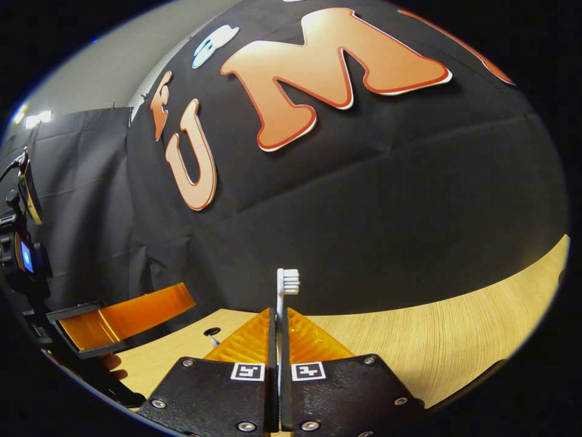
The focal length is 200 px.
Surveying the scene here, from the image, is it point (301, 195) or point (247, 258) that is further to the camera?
point (247, 258)

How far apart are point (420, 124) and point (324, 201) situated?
19.6 centimetres

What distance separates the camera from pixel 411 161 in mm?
208

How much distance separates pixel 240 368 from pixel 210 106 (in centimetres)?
50.5

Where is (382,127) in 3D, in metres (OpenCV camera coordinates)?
(0.122, -0.135, 0.211)

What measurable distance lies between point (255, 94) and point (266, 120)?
7.0 cm

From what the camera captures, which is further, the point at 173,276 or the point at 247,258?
the point at 173,276

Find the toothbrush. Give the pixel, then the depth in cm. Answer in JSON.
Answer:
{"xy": [281, 292], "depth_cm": 13.5}

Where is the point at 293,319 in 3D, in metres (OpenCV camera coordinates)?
(0.003, 0.080, 0.120)

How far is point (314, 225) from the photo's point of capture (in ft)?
1.03

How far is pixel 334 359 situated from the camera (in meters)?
0.06

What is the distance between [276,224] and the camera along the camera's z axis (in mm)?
358

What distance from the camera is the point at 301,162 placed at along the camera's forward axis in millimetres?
290

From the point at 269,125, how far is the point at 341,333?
16.54 inches

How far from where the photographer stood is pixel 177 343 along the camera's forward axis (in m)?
0.42

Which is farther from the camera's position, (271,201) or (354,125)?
(271,201)

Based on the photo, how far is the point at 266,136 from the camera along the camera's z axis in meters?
0.30

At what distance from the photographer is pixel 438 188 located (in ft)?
0.65
